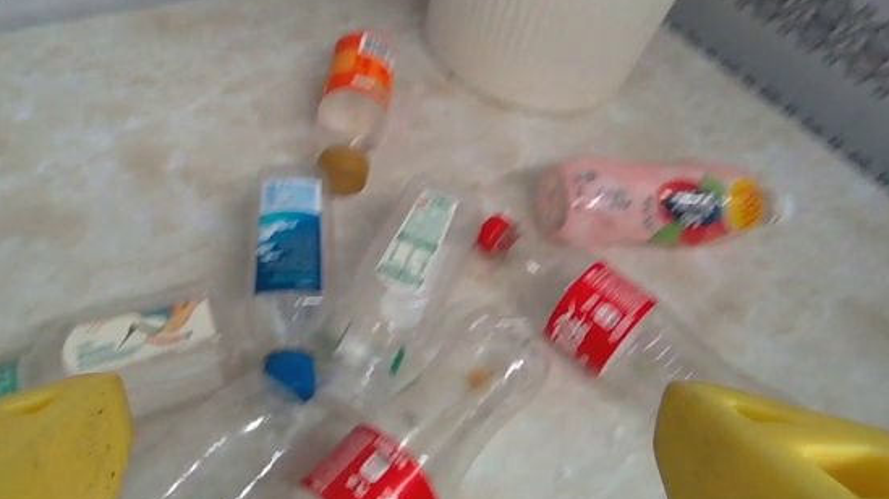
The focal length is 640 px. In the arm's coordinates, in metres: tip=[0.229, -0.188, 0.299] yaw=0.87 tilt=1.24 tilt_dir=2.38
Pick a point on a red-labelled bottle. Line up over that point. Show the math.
Red-labelled bottle: pixel (368, 490)
Where the gripper would land: below the image
Offset right in the image ~ 0.027 m
Offset up in the image ~ 0.066 m
Image right, in the arm's axes = (cos(yaw), sin(yaw)) = (cos(0.87), sin(0.87)) = (0.645, 0.764)
Image up, in the arm's axes = (-sin(yaw), cos(yaw)) = (-0.764, 0.645)
Move = offset right * image right + offset up * image up = 0.027 * (0.645, 0.764) + 0.066 * (-0.764, 0.645) = (-0.033, 0.063) m
Goal = tip + move = (0.229, -0.188) + (-0.033, 0.063) = (0.196, -0.125) m
Length of the move = sqrt((-0.033)**2 + 0.063**2) = 0.071 m
Lined up before moving (within 0.02 m)? 0.071 >= 0.02, so no
